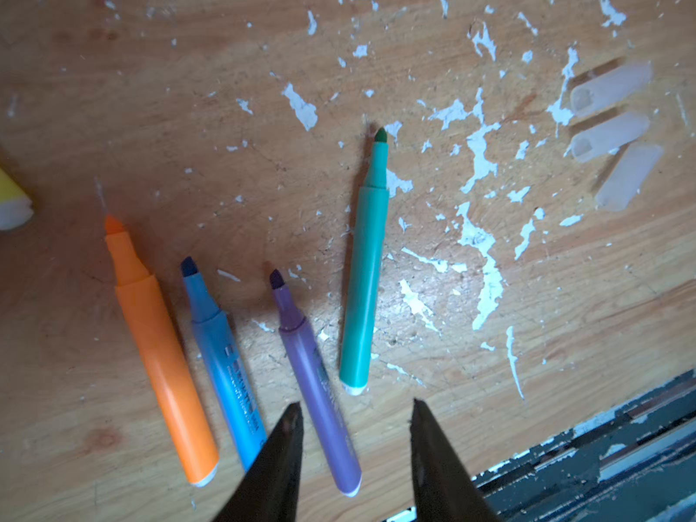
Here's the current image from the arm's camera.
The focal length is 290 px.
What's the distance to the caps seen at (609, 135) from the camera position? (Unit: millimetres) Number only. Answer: 157
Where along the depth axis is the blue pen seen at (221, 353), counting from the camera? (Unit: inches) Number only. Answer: 5.3
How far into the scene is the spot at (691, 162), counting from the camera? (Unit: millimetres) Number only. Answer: 184
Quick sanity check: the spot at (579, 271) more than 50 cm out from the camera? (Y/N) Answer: N
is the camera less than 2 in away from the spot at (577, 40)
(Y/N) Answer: N
